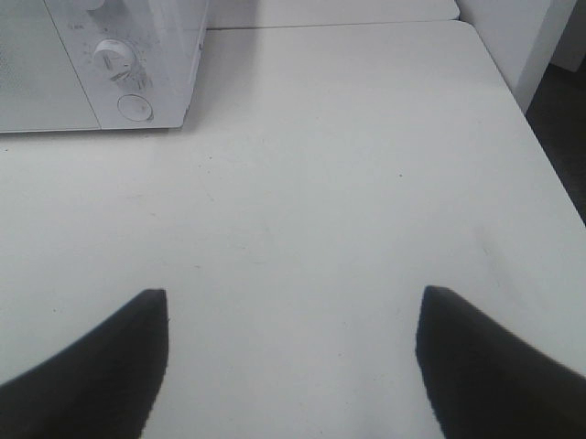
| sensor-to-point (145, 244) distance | 435 mm. |
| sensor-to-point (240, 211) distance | 458 mm. |
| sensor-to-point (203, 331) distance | 376 mm. |
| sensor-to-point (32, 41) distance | 438 mm. |
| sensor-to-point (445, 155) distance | 501 mm. |
